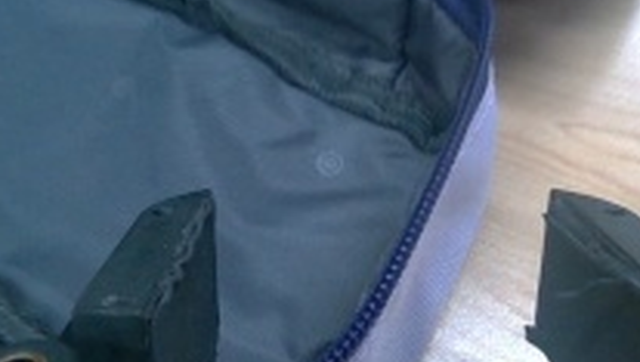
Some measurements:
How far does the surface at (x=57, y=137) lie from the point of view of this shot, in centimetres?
16.8 centimetres.
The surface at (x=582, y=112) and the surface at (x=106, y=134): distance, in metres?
0.120 metres.
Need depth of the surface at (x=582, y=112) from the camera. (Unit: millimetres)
170 millimetres.
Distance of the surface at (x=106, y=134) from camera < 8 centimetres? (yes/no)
No.
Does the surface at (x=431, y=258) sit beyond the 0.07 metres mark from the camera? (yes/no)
Yes.
